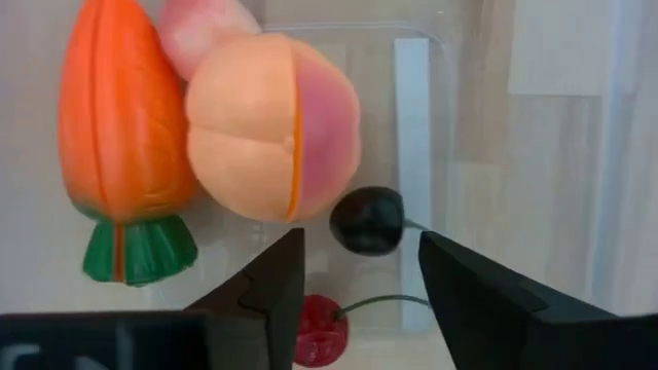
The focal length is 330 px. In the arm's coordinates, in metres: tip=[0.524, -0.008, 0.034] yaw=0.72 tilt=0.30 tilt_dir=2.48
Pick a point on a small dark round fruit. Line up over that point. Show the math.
Small dark round fruit: pixel (366, 221)
Going straight down, the gripper lands at: (357, 239)
Gap right in the picture ≈ 0.003 m
Gap up in the picture ≈ 0.007 m
Picture right, in the arm's axes = (cos(yaw), sin(yaw)) = (cos(0.72), sin(0.72)) = (0.752, 0.659)
Picture up, in the arm's axes = (-sin(yaw), cos(yaw)) = (-0.659, 0.752)
Move = gap right × picture right + gap up × picture up = 0.003 × (0.752, 0.659) + 0.007 × (-0.659, 0.752) = (-0.002, 0.007) m
Target = tip + move = (0.524, -0.008) + (-0.002, 0.007) = (0.522, -0.001) m
Distance to move = √((-0.002)² + 0.007²) = 0.007 m
Lined up to begin with (within 0.02 m)? 0.007 < 0.02, so yes
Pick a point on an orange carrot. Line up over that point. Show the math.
Orange carrot: pixel (126, 173)
Going straight down, the gripper lands at: (357, 239)
Gap right in the picture ≈ -0.067 m
Gap up in the picture ≈ 0.023 m
Picture right, in the arm's axes = (cos(yaw), sin(yaw)) = (cos(0.72), sin(0.72)) = (0.752, 0.659)
Picture up, in the arm's axes = (-sin(yaw), cos(yaw)) = (-0.659, 0.752)
Move = gap right × picture right + gap up × picture up = -0.067 × (0.752, 0.659) + 0.023 × (-0.659, 0.752) = (-0.066, -0.027) m
Target = tip + move = (0.524, -0.008) + (-0.066, -0.027) = (0.458, -0.035) m
Distance to move = √((-0.066)² + (-0.027)²) = 0.071 m
Lined up to begin with (within 0.02 m)? 0.071 ≥ 0.02, so no
